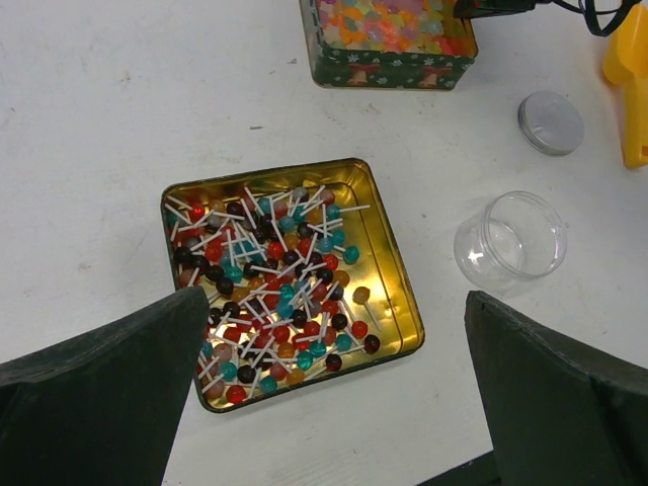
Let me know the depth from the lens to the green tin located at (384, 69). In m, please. 0.45
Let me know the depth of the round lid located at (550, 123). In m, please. 0.50
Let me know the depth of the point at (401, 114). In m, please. 0.47
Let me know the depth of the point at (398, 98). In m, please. 0.48
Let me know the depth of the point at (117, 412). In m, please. 0.10
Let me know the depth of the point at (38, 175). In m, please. 0.37
